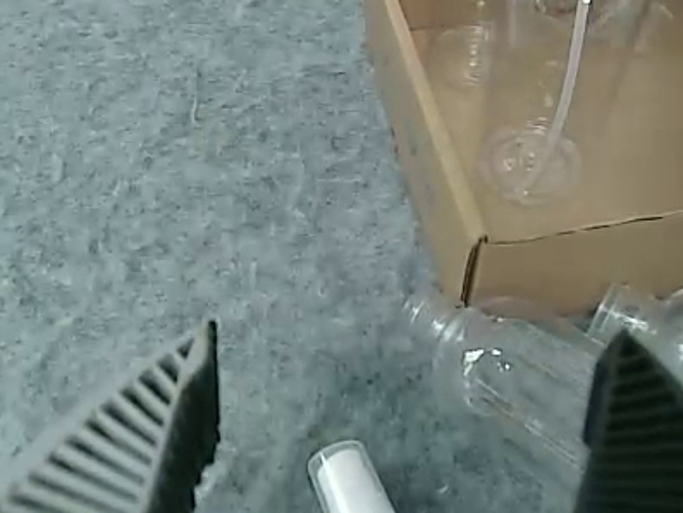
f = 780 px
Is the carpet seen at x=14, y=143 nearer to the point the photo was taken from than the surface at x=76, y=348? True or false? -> False
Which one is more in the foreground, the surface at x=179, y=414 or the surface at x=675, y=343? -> Of the two, the surface at x=179, y=414 and the surface at x=675, y=343, the one nearest the camera is the surface at x=179, y=414.
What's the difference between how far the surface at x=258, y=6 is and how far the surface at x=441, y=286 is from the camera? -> The surface at x=258, y=6 is more remote from the camera than the surface at x=441, y=286 by 3.8 inches.
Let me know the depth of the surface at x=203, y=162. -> Relative to the camera, the surface at x=203, y=162 sits at a depth of 12.0 inches.
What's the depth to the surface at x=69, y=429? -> The distance between the lens and the surface at x=69, y=429 is 3.8 inches.
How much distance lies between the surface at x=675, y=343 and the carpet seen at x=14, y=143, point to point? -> Taking depth into account, the surface at x=675, y=343 and the carpet seen at x=14, y=143 are 10.2 inches apart.
